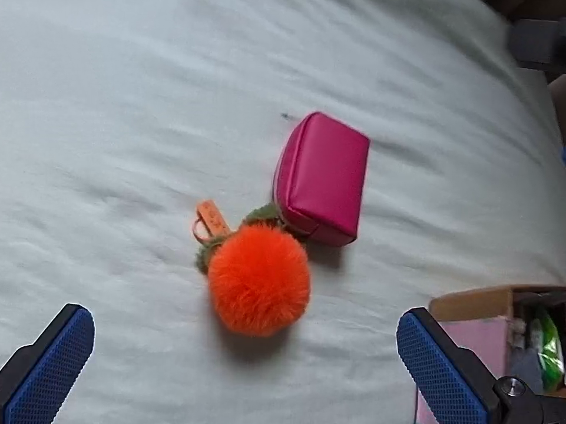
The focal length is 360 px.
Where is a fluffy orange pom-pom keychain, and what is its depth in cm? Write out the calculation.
Position in the image: (254, 267)
Endpoints: (207, 279), (300, 244)
Span in the image = √((300 - 207)² + (279 - 244)²) = 99 px
Physical span ≈ 6.4 cm
Depth = focal length · physical span / span in the image = 360 · 6.4 / 99 = 23.3 cm
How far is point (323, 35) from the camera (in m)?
0.372
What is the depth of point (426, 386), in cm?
8.9
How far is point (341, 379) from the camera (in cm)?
27.2
